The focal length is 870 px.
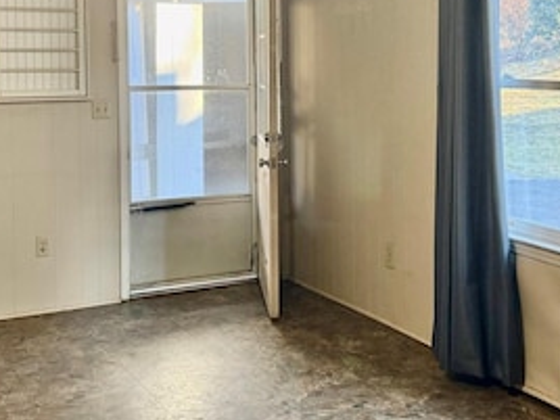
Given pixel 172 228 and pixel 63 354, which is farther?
pixel 172 228

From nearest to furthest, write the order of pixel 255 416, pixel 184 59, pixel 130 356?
pixel 255 416
pixel 130 356
pixel 184 59

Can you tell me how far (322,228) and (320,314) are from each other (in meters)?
0.60

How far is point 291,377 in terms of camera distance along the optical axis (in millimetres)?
4140

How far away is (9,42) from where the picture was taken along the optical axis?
4.75 metres

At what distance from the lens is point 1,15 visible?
4.71 metres

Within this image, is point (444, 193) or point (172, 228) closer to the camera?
point (444, 193)

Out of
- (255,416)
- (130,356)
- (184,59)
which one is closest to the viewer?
(255,416)

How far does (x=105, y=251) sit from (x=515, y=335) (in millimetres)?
2459

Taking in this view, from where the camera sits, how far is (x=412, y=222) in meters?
4.62

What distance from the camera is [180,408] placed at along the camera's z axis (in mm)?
3796

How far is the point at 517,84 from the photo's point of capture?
12.8 ft

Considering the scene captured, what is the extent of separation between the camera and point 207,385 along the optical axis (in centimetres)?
404

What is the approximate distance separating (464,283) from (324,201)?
1598mm

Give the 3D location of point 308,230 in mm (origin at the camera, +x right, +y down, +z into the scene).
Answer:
(182, 125, 5663)

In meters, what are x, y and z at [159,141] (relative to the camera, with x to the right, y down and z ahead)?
(-0.76, -0.44, 5.44)

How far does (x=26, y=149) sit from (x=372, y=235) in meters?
2.03

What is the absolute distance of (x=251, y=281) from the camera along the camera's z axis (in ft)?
19.0

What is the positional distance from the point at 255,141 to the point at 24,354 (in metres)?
1.92

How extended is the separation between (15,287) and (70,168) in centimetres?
73

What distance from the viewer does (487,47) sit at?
375 cm

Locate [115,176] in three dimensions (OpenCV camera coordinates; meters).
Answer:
(-0.97, -0.20, 5.14)

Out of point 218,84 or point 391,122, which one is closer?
point 391,122
